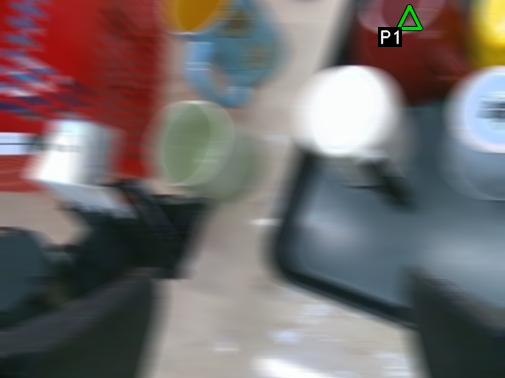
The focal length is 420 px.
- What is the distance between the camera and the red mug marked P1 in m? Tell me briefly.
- Roughly 0.343 m from the viewpoint.
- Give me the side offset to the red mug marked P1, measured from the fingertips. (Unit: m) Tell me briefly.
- Best guess: 0.104 m to the right.
